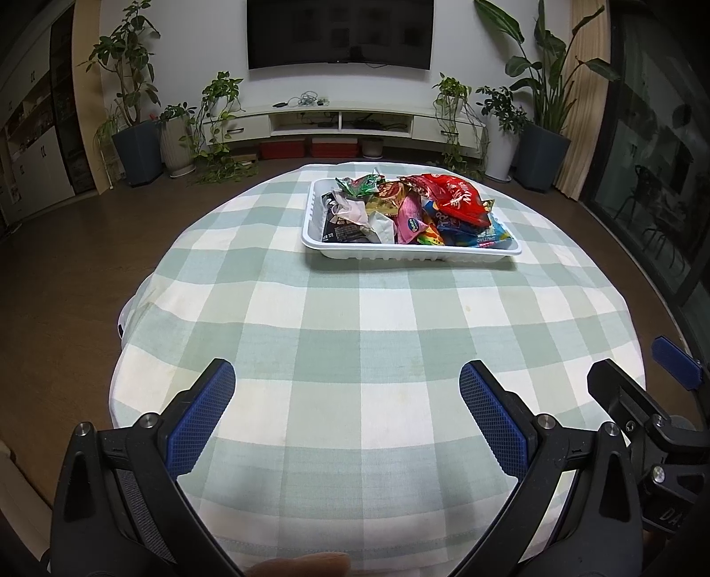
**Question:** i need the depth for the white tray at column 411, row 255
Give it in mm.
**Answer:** It's roughly 305 mm from the lens.

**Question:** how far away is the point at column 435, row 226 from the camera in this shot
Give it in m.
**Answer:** 0.328 m from the camera.

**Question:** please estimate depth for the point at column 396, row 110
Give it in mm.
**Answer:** 1569 mm from the camera.

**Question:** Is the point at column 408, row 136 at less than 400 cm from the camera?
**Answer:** yes

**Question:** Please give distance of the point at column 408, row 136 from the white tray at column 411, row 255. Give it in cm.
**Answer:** Estimated: 171.3 cm.

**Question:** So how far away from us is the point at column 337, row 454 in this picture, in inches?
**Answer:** About 6.5 in.

